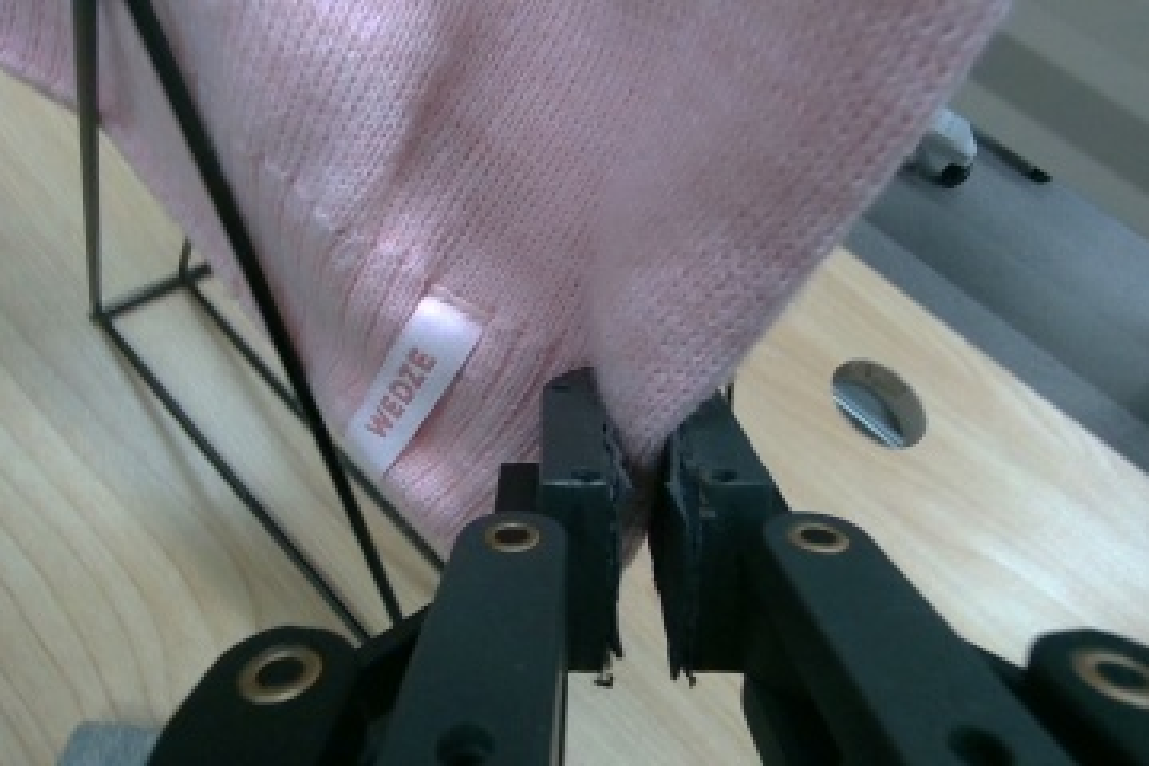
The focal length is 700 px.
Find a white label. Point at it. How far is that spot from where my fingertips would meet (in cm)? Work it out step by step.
Where the fingertips would meet: pixel (621, 423), depth ≈ 11.2 cm
White label: pixel (413, 387), depth ≈ 12.7 cm
Forward = object depth - fingertip depth = 12.7 - 11.2 = 1.5 cm
Right of the fingertips ≈ -3.7 cm
Down from the fingertips ≈ -0.6 cm
Straight-line distance = sqrt(forward^2 + right^2 + down^2) = sqrt(1.5^2 + (-3.7)^2 + (-0.6)^2) = 4.0 cm
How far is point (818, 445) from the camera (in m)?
0.305
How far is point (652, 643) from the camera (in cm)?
23.6
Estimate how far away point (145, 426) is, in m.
0.233
